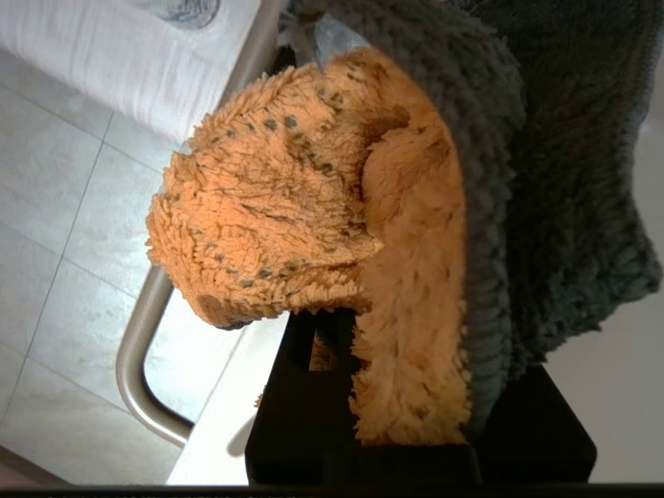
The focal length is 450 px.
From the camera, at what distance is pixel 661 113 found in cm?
15.6

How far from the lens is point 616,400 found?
0.593 feet

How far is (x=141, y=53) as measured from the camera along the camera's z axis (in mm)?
511

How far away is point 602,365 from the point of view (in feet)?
0.594

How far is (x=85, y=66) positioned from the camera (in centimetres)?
52.8

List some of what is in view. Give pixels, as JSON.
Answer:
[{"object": "metal rail", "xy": [137, 345]}, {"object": "towel", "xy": [290, 208]}]

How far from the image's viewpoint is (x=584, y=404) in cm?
18.4

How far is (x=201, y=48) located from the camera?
0.493 m

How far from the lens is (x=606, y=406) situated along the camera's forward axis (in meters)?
0.182
